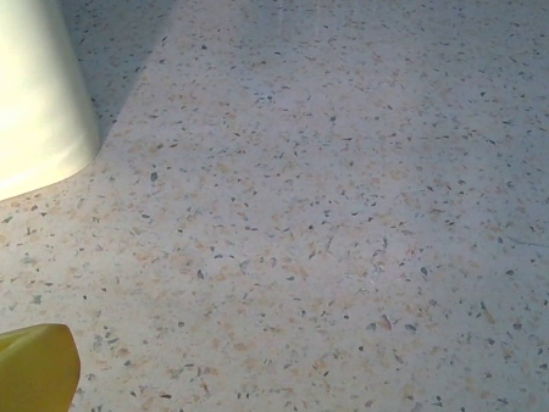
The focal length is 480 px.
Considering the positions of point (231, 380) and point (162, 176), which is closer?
point (231, 380)

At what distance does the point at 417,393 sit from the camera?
0.532ft

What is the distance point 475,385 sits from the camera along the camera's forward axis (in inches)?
6.44

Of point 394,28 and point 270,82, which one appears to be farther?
point 394,28

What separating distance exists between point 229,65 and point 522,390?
0.218m

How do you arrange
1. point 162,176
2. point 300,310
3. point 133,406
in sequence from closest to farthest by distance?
1. point 133,406
2. point 300,310
3. point 162,176

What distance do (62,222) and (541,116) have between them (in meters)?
0.248

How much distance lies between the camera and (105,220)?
207 millimetres

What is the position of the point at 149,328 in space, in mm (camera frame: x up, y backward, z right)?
(-44, -177, -45)

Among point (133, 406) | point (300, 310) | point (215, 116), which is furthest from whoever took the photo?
point (215, 116)

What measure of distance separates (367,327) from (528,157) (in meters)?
0.130

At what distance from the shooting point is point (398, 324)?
17.8cm

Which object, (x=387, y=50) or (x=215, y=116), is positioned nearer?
(x=215, y=116)

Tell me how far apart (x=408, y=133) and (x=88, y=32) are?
0.673ft

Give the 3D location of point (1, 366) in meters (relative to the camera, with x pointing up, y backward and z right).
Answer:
(-0.026, -0.080, -0.044)

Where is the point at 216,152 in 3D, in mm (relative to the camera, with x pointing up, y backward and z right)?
(26, -232, -28)

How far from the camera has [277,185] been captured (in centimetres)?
21.9

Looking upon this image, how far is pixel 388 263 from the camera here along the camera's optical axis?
0.635 ft

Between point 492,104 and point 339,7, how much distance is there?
12.7cm

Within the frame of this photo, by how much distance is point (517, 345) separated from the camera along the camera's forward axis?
0.172 metres

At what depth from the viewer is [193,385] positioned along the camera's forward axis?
0.540ft

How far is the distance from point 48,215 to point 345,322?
13.3 cm

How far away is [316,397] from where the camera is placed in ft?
0.531
